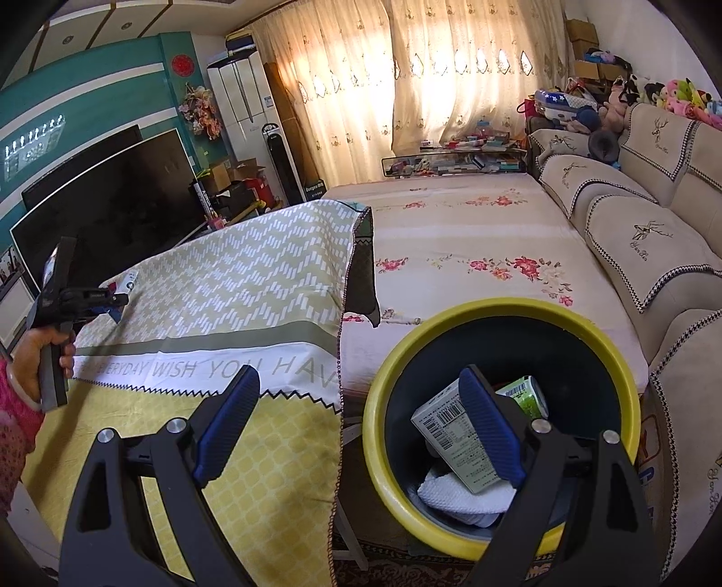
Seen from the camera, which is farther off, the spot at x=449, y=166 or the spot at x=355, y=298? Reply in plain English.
Comparing how far the spot at x=449, y=166 and the spot at x=355, y=298 are from the camera, the farther is the spot at x=449, y=166.

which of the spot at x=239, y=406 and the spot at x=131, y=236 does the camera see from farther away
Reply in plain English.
In terms of distance to the camera, between the spot at x=239, y=406 and the spot at x=131, y=236 the larger belongs to the spot at x=131, y=236.

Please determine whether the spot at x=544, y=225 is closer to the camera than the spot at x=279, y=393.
No.

